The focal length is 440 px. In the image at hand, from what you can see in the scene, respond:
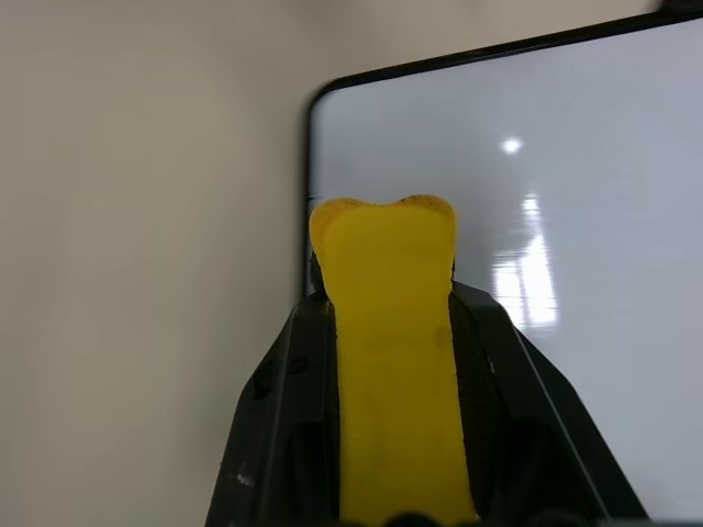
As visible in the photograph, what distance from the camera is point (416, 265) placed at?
8.6cm

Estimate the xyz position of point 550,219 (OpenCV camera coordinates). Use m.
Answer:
(0.051, -0.011, 0.106)

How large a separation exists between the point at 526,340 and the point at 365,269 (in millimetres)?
32

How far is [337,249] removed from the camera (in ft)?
0.294

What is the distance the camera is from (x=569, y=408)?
0.062 metres

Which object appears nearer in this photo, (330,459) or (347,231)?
(330,459)

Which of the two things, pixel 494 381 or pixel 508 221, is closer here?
pixel 494 381

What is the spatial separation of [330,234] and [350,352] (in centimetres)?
2.7

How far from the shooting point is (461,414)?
72 mm

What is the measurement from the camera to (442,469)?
69mm

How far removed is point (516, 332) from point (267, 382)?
0.140ft

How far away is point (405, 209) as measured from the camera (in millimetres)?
95

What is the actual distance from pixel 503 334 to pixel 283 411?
0.038 metres

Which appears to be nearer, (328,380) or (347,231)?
(328,380)

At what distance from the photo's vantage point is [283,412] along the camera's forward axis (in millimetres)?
61

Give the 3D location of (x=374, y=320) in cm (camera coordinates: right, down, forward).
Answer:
(0.5, 1.0, 8.0)

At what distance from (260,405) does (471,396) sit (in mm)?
34

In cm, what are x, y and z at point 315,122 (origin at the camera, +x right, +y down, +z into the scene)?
(-0.9, -4.1, 12.7)

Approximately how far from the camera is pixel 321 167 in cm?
12.3

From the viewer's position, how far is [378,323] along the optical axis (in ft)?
0.261

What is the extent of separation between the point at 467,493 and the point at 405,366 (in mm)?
22
